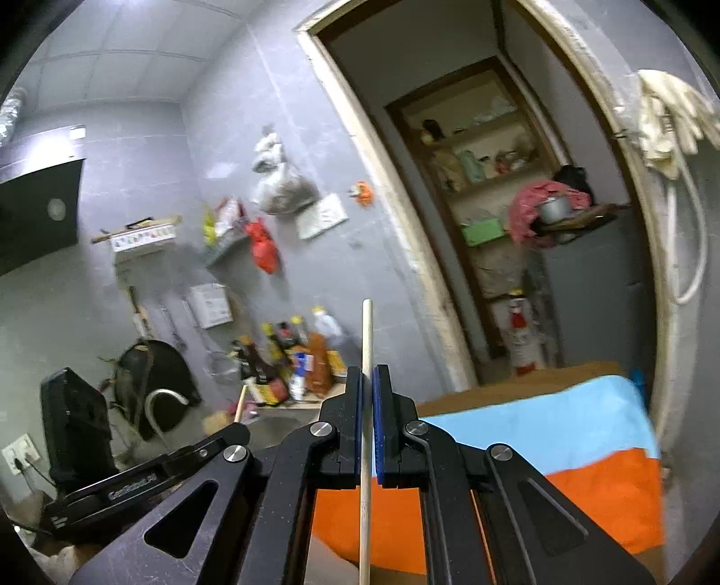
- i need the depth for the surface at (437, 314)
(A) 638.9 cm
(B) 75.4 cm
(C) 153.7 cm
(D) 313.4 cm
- B
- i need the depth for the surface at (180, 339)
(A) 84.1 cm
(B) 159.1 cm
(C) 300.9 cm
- A
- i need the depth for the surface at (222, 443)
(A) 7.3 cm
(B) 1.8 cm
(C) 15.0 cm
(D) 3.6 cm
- C
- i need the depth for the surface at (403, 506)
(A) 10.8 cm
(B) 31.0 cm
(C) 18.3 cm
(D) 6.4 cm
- B
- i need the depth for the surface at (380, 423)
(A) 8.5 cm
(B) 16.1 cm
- A
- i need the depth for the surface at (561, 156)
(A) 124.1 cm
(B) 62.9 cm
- A
